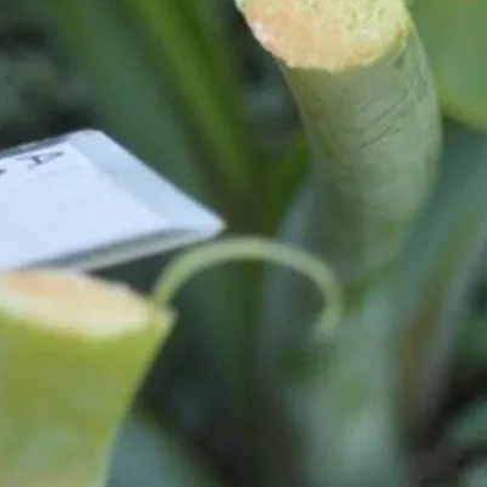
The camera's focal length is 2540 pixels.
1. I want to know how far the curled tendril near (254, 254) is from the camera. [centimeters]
It's roughly 31.9 centimeters from the lens.
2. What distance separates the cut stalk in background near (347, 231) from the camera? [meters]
0.523 meters from the camera.
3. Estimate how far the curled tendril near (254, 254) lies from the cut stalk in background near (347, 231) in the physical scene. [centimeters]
My estimate is 20.8 centimeters.
